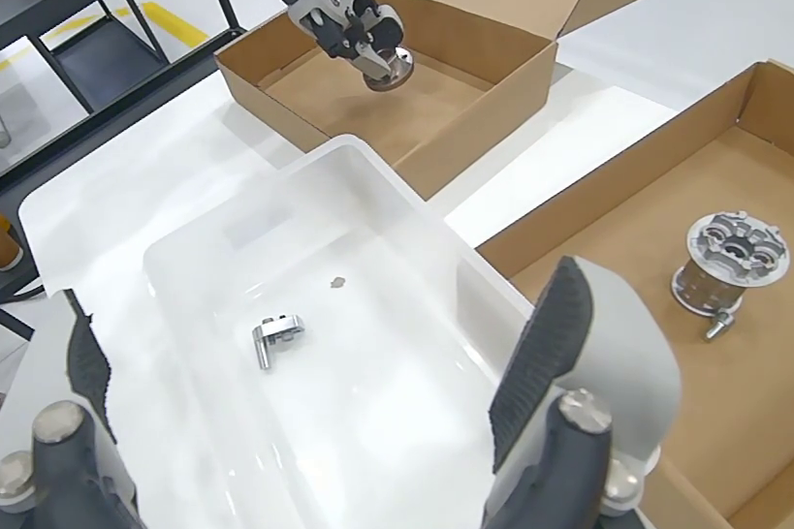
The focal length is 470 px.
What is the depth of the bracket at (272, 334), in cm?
37.2
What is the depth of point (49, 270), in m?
0.501
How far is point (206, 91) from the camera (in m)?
0.616
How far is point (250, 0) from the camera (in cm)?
203.4
